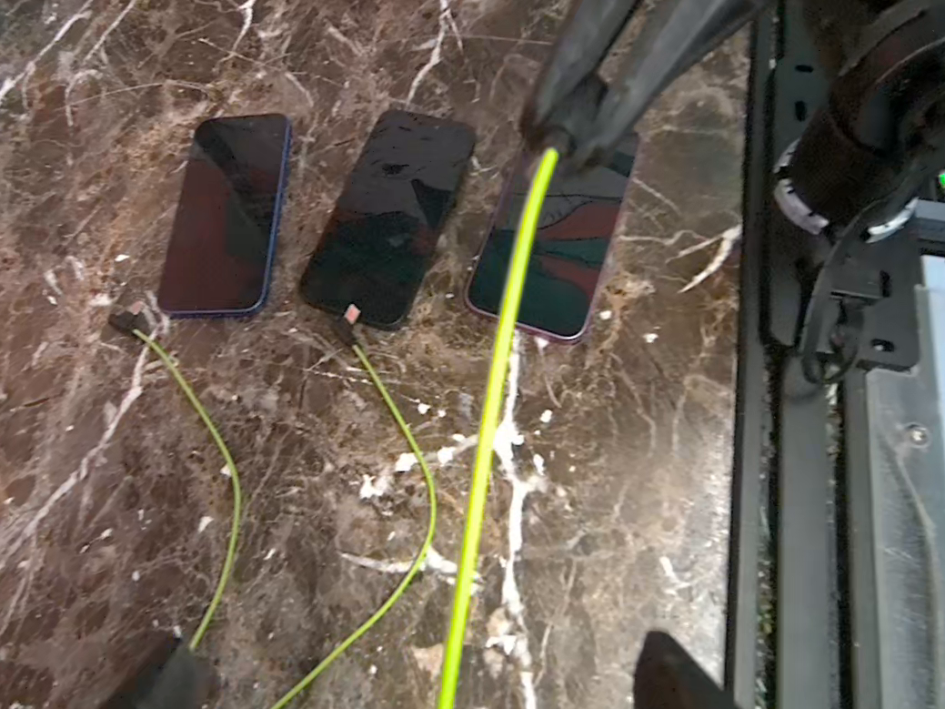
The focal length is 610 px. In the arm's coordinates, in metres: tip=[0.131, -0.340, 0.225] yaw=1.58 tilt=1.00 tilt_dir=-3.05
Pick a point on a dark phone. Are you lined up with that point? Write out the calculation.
Dark phone: pixel (369, 264)
Spot straight below the gripper: (471, 684)
Gap right in the picture ≈ -0.052 m
Gap up in the picture ≈ 0.210 m
Picture right, in the arm's axes = (cos(yaw), sin(yaw)) = (cos(1.58), sin(1.58)) = (-0.009, 1.000)
Picture up, in the arm's axes = (-sin(yaw), cos(yaw)) = (-1.000, -0.009)
Move = gap right × picture right + gap up × picture up = -0.052 × (-0.009, 1.000) + 0.210 × (-1.000, -0.009) = (-0.210, -0.054) m
Goal = tip + move = (0.131, -0.340) + (-0.210, -0.054) = (-0.079, -0.394) m
Distance to move = √((-0.210)² + (-0.054)²) = 0.217 m
Lined up (within 0.02 m)? 0.217 ≥ 0.02, so no
